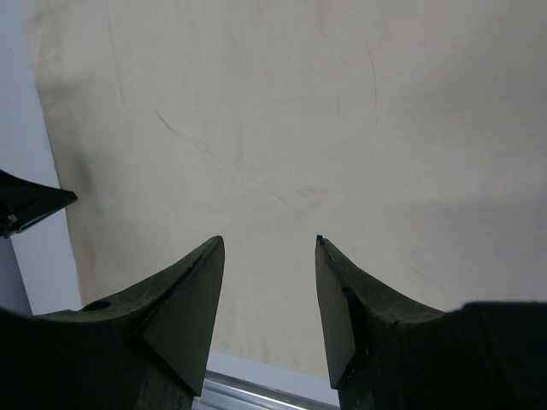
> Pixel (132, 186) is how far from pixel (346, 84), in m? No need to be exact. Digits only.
0.32
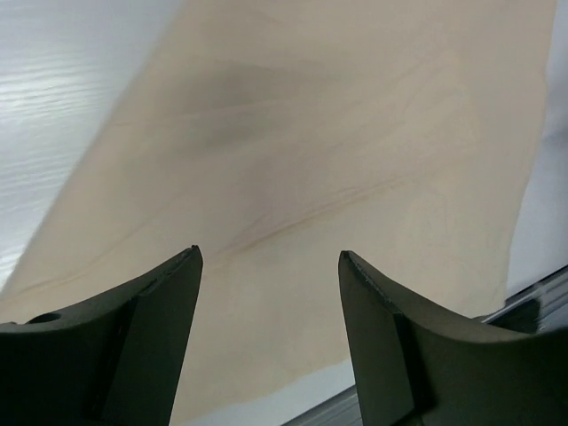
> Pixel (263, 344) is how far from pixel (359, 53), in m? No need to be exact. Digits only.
0.30
